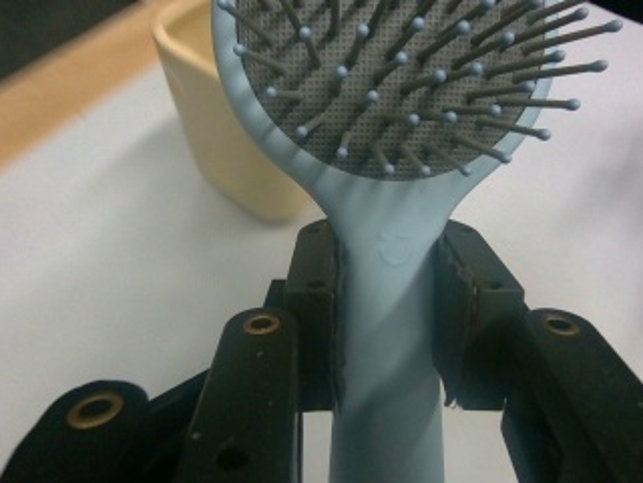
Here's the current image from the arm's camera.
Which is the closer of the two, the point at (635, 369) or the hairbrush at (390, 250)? the hairbrush at (390, 250)
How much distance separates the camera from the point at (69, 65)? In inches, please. about 15.2 in
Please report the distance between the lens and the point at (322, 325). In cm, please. about 7.6 cm
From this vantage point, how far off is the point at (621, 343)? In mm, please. about 252 mm
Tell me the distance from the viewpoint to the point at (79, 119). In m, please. about 0.328 m
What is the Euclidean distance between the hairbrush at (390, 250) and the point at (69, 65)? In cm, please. about 40.9 cm
